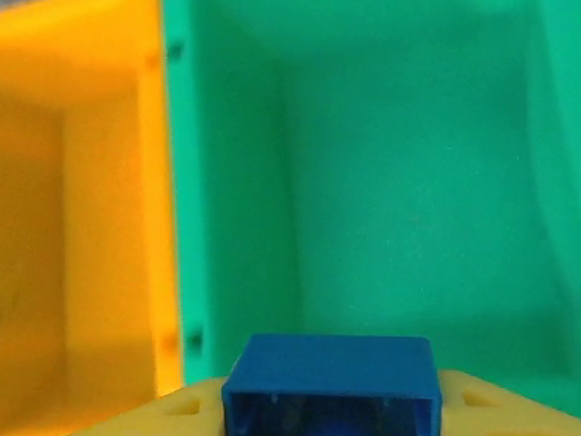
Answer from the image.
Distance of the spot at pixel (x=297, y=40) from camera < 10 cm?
No.

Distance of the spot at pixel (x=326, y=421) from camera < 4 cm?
No.

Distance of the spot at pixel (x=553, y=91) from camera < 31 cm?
Yes.

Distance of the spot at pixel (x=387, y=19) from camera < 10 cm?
No.

